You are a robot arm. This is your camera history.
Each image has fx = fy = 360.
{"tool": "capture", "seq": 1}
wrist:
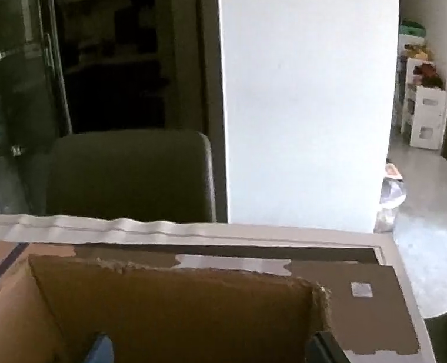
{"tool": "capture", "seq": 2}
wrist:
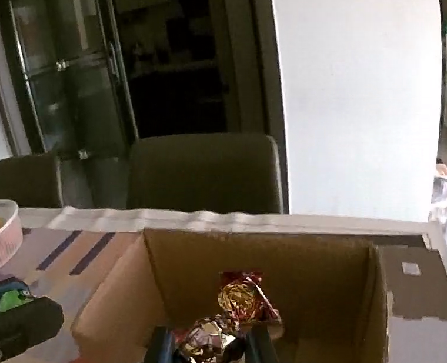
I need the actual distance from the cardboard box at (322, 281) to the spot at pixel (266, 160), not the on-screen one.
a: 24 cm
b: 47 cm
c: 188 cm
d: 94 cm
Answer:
b
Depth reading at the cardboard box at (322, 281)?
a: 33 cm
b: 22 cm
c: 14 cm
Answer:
a
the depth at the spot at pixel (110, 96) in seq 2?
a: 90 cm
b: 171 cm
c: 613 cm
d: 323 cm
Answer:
b
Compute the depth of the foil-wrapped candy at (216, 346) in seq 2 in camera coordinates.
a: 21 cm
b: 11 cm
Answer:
b
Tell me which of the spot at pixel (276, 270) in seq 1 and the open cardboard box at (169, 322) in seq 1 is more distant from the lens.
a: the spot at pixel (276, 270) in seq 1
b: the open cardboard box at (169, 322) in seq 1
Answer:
a
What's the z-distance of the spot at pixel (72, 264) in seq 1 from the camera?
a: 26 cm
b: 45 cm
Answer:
a
